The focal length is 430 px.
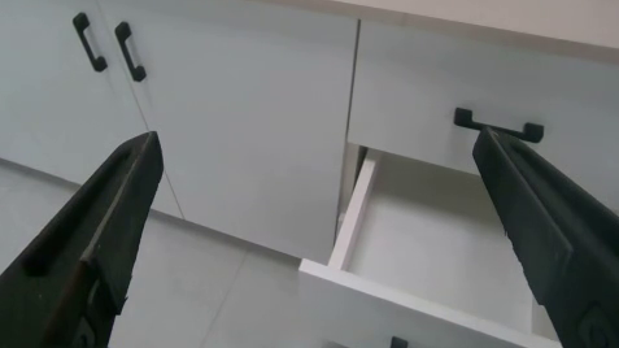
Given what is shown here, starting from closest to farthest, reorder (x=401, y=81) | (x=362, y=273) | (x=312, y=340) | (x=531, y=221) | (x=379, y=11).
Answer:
(x=531, y=221), (x=379, y=11), (x=401, y=81), (x=362, y=273), (x=312, y=340)

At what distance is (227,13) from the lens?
1.744ft

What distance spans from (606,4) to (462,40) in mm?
163

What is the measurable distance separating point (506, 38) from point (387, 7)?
124mm

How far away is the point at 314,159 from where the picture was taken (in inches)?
27.72

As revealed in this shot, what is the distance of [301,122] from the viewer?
647 millimetres

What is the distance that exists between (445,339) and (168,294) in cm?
71.9

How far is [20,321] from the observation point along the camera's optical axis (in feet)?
0.223

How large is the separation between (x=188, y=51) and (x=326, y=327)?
1.459ft

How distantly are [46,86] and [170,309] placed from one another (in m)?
0.562

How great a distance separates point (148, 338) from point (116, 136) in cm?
46.7

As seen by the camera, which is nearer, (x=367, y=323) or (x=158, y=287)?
(x=367, y=323)

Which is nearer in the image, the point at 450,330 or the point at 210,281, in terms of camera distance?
the point at 450,330

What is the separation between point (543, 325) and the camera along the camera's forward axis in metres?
0.642

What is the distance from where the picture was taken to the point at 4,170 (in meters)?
1.213

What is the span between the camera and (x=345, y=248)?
0.582 m

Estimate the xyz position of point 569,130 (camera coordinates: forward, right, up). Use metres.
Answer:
(0.515, 0.299, 0.051)

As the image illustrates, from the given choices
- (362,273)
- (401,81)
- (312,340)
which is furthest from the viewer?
(312,340)

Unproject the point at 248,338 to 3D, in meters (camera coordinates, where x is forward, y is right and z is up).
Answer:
(0.983, -0.143, -0.370)

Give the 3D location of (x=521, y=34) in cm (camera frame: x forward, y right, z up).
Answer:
(43.2, 20.6, 13.8)

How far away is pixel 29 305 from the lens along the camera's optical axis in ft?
0.232

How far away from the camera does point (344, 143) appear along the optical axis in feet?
2.150

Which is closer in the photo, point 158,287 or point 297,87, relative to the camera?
point 297,87
